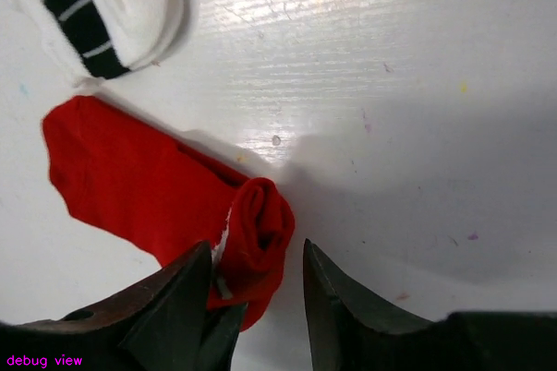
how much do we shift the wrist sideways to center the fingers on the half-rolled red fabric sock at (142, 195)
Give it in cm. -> left 6.1
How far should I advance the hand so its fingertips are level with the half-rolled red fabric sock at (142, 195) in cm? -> 4.3
